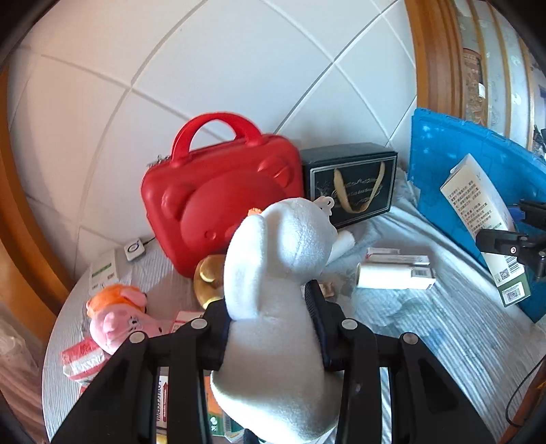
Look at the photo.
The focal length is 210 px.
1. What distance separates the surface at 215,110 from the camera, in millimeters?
The surface at 215,110 sits about 466 millimeters away.
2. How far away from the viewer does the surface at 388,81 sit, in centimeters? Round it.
That's 58 centimeters.
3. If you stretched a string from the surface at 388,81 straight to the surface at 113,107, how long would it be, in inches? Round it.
Roughly 37 inches.
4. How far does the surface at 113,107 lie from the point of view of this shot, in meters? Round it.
The depth is 0.34 meters.
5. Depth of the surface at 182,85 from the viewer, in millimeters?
Estimated at 394 millimeters.
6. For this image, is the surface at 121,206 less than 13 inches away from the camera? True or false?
false
